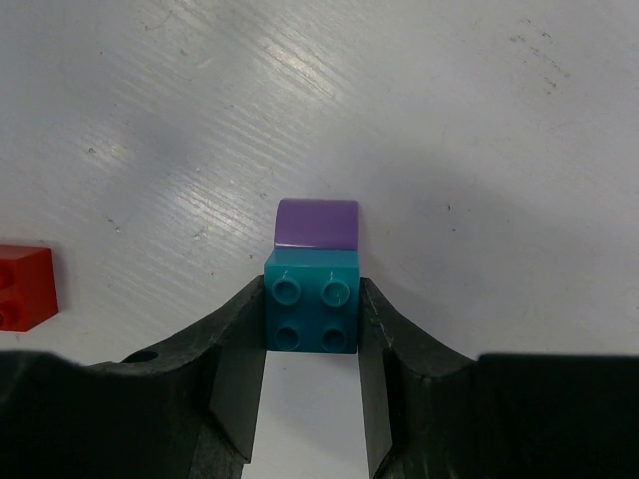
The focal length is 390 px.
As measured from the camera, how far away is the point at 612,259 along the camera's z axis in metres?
0.154

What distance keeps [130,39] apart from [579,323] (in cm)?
21.0

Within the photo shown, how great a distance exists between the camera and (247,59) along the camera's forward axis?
144 mm

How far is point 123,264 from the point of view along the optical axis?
166mm

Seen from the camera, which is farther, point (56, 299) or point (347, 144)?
point (56, 299)

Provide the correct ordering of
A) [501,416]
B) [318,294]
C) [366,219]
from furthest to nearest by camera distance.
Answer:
[366,219]
[318,294]
[501,416]

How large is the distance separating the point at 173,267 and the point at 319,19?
11.3 cm

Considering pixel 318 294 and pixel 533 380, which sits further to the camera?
pixel 318 294

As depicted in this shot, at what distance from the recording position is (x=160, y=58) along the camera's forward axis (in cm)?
14.6

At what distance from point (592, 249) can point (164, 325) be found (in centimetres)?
18.1

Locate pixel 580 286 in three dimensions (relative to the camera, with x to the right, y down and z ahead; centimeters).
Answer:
(10.2, 2.0, 15.7)

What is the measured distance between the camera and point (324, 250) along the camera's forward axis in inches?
5.69

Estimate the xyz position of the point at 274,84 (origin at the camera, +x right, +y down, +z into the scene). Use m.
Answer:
(-0.020, -0.057, 0.146)

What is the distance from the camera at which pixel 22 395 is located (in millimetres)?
34

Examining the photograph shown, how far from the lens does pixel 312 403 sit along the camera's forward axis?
0.579 ft

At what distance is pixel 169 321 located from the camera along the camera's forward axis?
0.561 feet

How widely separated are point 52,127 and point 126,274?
6.6cm

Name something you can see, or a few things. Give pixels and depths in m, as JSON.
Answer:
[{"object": "purple brick", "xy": [317, 223], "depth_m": 0.146}, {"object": "teal brick", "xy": [311, 312], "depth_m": 0.132}, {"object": "red brick", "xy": [22, 287], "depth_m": 0.157}]
